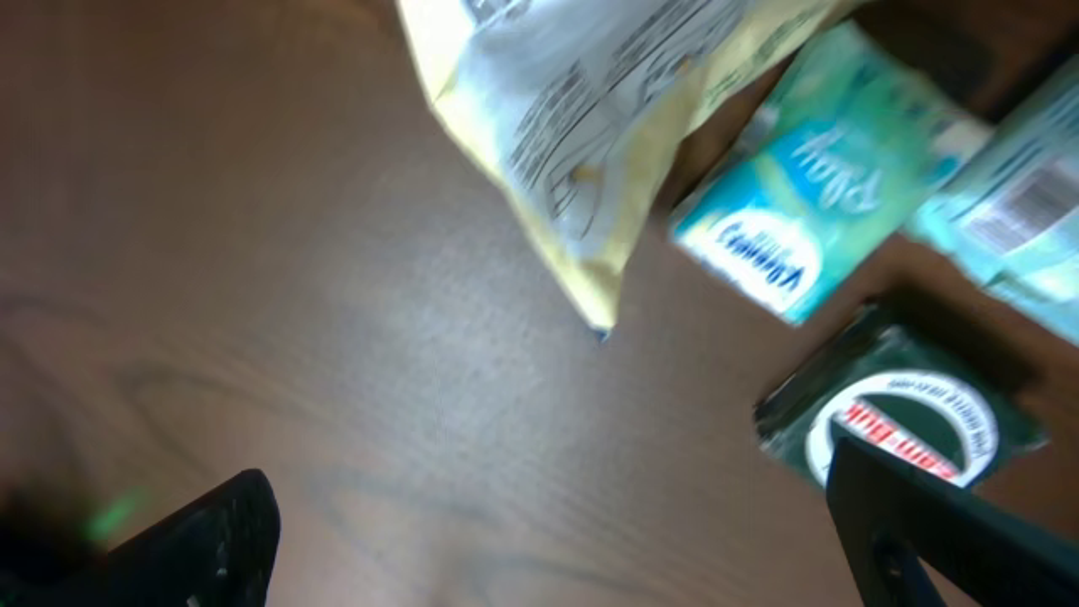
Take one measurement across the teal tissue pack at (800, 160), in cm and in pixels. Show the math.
Actual size ~ 5.1 cm
Opposite edges: (751, 121), (889, 233)
Size in the image = sqrt((889 - 751)**2 + (233 - 121)**2) = 178 px
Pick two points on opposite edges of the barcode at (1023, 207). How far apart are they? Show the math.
Actual size ~ 1.5 cm
Opposite edges: (1012, 189), (1040, 233)
Size in the image = sqrt((1040 - 1012)**2 + (233 - 189)**2) = 52 px
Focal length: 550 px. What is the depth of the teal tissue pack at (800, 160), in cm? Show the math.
Distance = focal length * actual size / size in the image = 550 * 5.1 / 178 = 15.8 cm
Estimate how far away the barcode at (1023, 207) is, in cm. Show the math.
Distance = focal length * actual size / size in the image = 550 * 1.5 / 52 = 15.9 cm
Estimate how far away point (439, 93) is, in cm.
15.9
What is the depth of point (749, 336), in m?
0.21
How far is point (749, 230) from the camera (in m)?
0.16
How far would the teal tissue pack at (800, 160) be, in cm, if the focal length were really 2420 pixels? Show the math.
Distance = focal length * actual size / size in the image = 2420 * 5.1 / 178 = 69.3 cm
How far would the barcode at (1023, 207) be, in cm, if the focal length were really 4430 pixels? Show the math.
Distance = focal length * actual size / size in the image = 4430 * 1.5 / 52 = 127.8 cm
